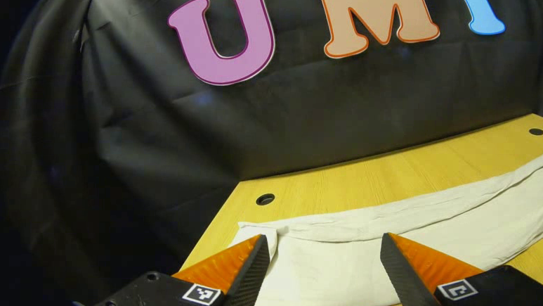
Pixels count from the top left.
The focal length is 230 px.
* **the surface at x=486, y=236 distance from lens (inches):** 7
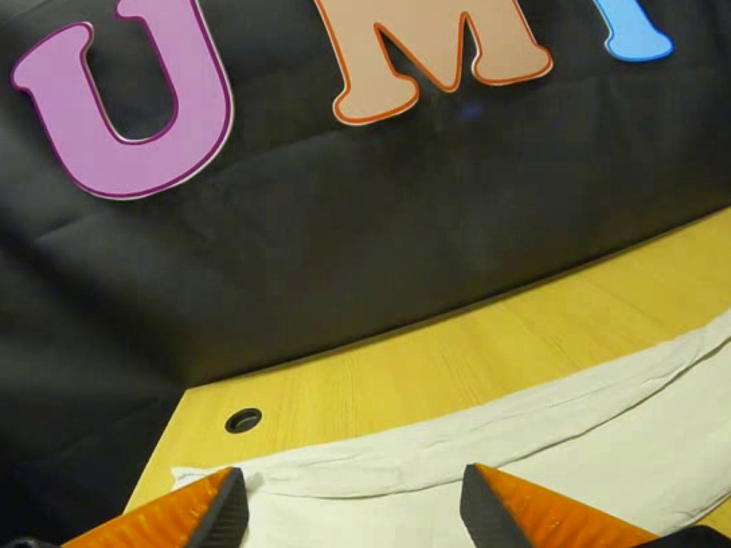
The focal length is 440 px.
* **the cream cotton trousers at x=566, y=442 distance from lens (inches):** 12
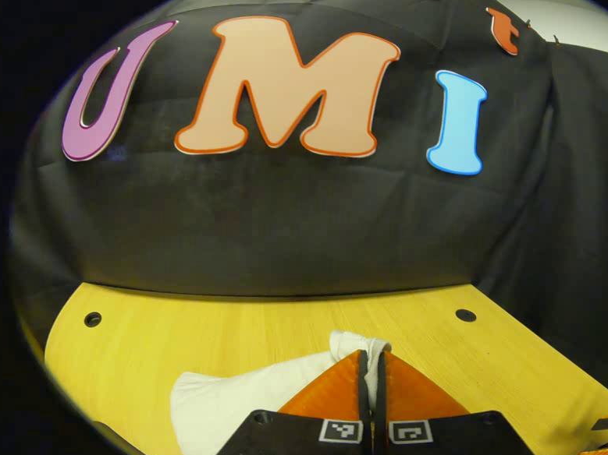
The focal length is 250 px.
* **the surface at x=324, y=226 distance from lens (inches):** 18
